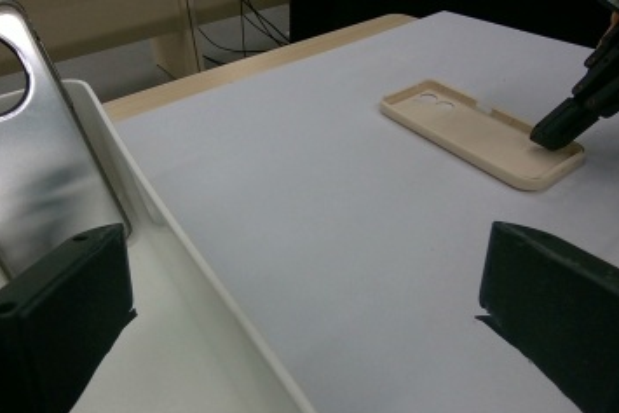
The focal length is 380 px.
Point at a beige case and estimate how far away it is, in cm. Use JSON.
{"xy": [482, 135], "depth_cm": 35.1}
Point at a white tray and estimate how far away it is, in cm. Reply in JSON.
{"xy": [192, 366], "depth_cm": 20.2}
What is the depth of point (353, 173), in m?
0.32
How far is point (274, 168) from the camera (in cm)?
32.8
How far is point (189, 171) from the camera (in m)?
0.33
